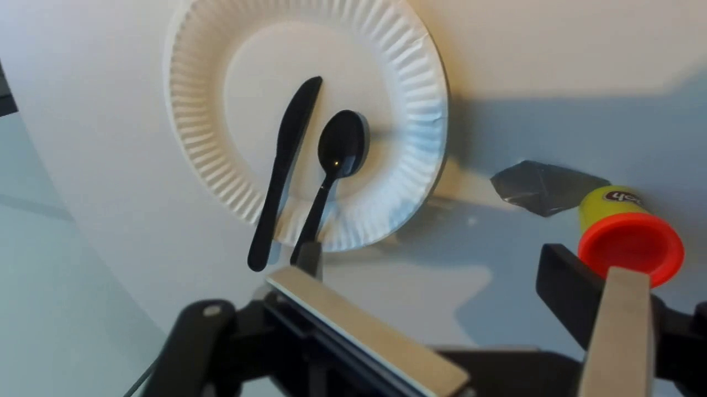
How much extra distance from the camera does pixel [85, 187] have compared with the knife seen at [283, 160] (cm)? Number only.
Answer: 11.6
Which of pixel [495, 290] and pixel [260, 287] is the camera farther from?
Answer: pixel [260, 287]
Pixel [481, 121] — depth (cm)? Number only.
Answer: 27.2
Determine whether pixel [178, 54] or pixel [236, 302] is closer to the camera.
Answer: pixel [178, 54]
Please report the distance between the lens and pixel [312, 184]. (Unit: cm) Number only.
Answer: 33.7
